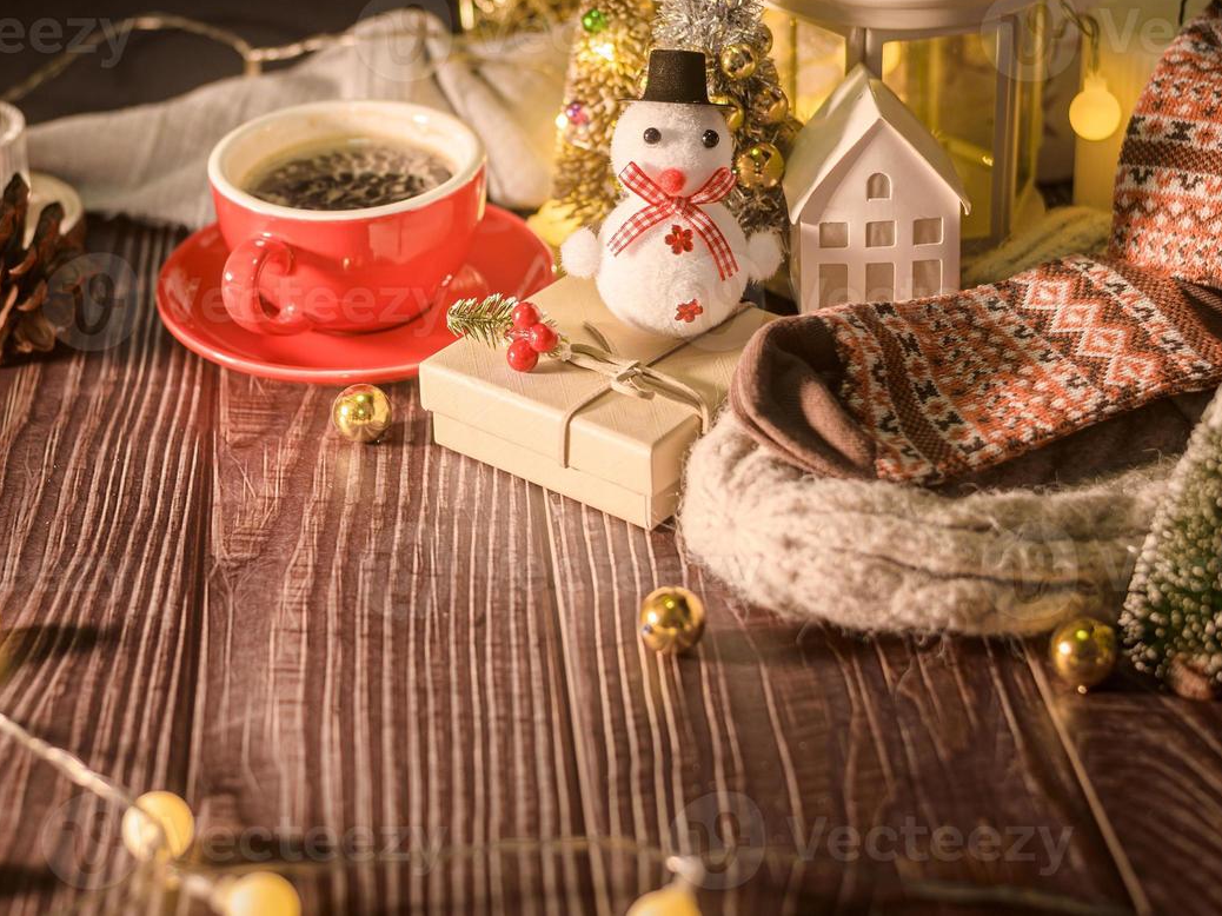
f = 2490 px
What's the physical length of the red saucer?
Options: 162 mm | 80 mm
-> 162 mm
Would a 200 mm slot accommodate the red coffee cup widthwise?
Options: Yes | No
-> Yes
Report the depth value at the gift box.
Options: 1987 mm | 937 mm
-> 937 mm
From the camera, how far is the snowman figurine?
Options: 599 mm | 374 mm | 960 mm
-> 960 mm
